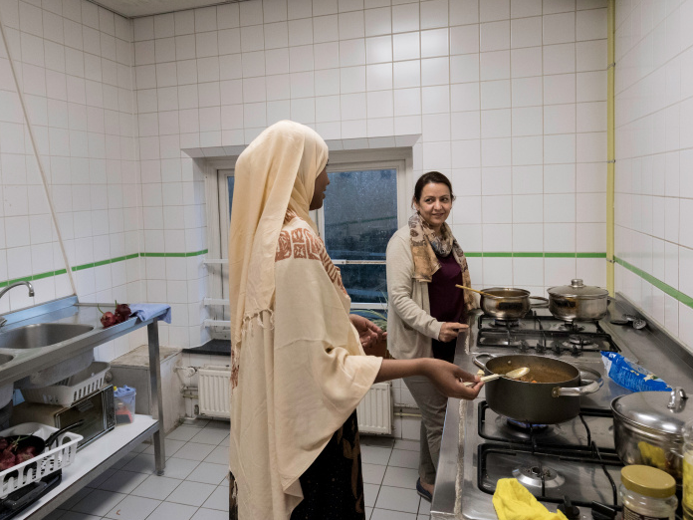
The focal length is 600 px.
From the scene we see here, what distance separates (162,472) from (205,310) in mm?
1187

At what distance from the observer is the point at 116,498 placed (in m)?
2.89

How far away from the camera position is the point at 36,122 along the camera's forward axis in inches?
120

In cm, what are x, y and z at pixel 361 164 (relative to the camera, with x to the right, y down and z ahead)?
(9, -58, 376)

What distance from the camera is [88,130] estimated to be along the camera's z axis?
342 centimetres

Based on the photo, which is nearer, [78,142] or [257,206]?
[257,206]

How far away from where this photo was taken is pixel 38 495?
225cm

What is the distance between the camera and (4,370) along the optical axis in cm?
207

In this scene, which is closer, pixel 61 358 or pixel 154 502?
pixel 61 358

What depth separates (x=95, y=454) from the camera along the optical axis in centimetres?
267

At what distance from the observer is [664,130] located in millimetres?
2154

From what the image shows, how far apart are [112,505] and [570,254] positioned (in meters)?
2.66

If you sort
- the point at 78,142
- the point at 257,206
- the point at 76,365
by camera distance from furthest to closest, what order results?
the point at 78,142 > the point at 76,365 > the point at 257,206

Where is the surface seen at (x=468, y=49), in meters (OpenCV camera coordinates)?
(0.64, -1.12, 3.33)

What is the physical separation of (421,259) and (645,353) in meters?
0.93

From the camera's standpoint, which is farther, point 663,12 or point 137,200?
point 137,200

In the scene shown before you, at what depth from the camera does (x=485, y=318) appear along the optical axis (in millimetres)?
2870

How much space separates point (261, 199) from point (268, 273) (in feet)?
0.69

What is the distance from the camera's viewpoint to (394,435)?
357 cm

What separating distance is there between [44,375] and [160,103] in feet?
6.47

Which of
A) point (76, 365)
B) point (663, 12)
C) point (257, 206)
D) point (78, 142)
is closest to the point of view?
point (257, 206)

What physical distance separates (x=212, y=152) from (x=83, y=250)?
1007 millimetres

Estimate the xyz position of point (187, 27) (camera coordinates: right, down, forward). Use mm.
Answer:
(-992, -1440, 3711)
